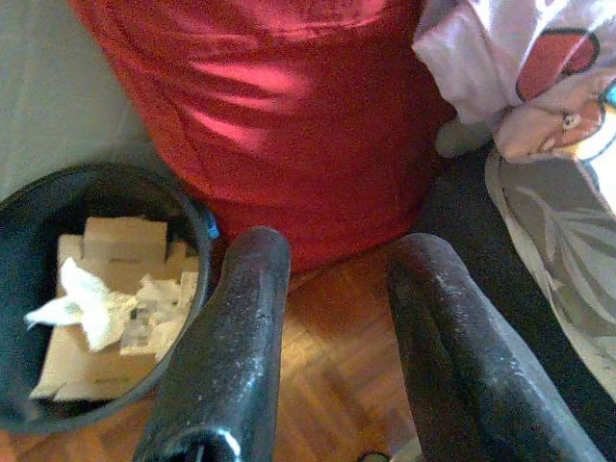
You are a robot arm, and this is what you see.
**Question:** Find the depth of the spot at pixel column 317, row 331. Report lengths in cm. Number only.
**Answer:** 65.0

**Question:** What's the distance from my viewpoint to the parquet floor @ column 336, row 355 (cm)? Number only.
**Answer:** 63.4

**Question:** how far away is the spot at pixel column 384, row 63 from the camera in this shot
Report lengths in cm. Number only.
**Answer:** 37.4

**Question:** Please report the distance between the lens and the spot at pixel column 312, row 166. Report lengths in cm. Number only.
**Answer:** 45.0

